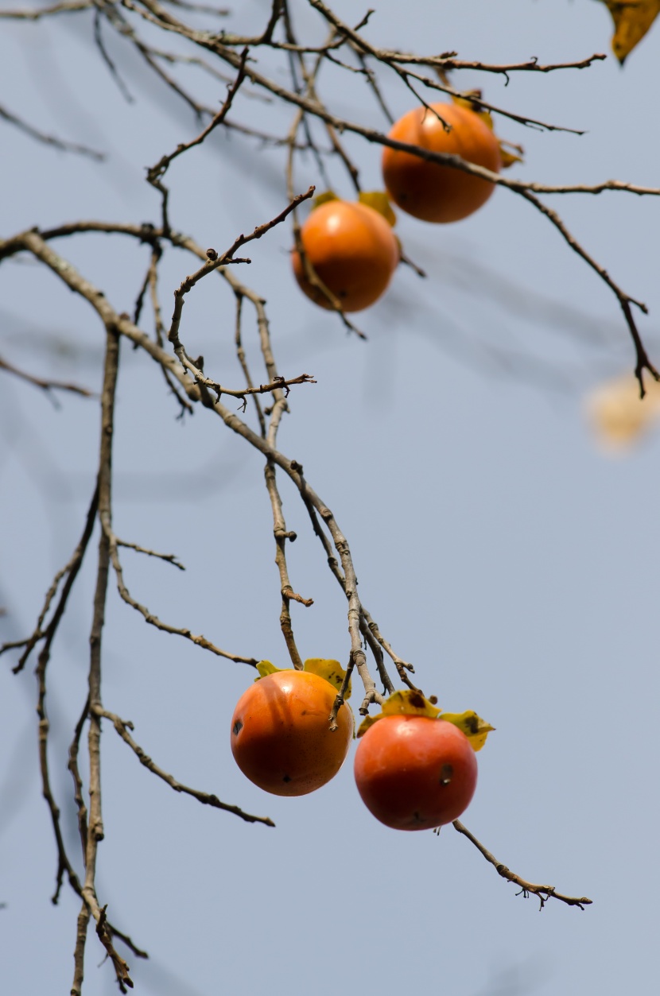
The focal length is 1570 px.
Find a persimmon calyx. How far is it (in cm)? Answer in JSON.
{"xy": [432, 712], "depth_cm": 78.2}
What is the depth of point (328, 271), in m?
1.167
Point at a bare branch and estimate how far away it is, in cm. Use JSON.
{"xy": [169, 778], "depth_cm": 88.3}
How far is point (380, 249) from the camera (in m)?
1.173
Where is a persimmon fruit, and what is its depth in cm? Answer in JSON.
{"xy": [289, 733], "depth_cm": 81.9}
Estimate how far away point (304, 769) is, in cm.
83.3
